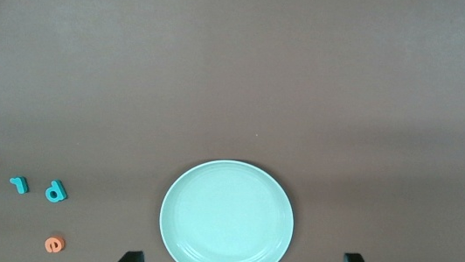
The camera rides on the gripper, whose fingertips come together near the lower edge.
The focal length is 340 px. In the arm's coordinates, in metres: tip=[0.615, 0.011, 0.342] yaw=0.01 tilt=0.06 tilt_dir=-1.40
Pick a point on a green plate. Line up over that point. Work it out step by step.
Green plate: at (225, 221)
Spot straight below the gripper: (257, 137)
Offset right in the image ≈ -0.052 m
Offset up in the image ≈ -0.130 m
Image right, in the arm's axes = (cos(yaw), sin(yaw)) = (cos(0.01), sin(0.01)) = (1.000, 0.010)
Image up, in the arm's axes = (-sin(yaw), cos(yaw)) = (-0.010, 1.000)
Move = offset right · image right + offset up · image up = -0.052 · (1.000, 0.010) + (-0.130) · (-0.010, 1.000) = (-0.051, -0.131) m
Goal = tip + move = (0.615, 0.011) + (-0.051, -0.131) = (0.564, -0.120) m
Distance to move = √((-0.051)² + (-0.131)²) = 0.141 m
Already lined up (within 0.02 m)? 0.141 ≥ 0.02, so no
